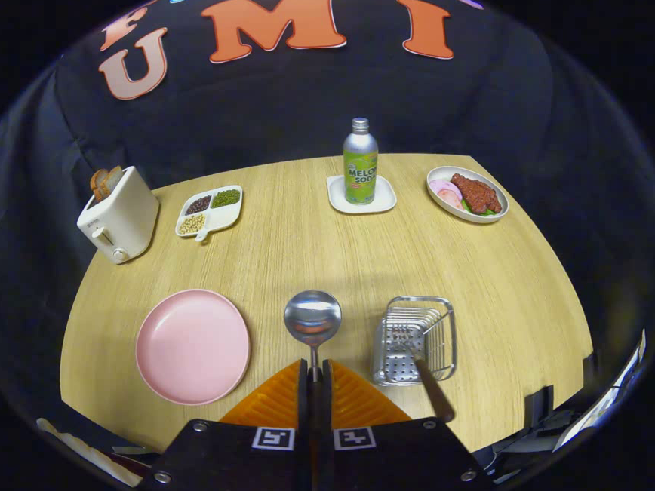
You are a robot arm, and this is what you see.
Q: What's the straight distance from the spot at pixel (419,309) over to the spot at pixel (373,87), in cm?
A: 61.5 centimetres.
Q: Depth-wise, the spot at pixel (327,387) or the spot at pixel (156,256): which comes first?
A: The spot at pixel (327,387).
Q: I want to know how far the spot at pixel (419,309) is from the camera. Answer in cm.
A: 30.9 centimetres.
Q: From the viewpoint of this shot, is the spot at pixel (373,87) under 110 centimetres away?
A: Yes.
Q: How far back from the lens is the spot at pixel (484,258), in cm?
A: 39.0 centimetres.
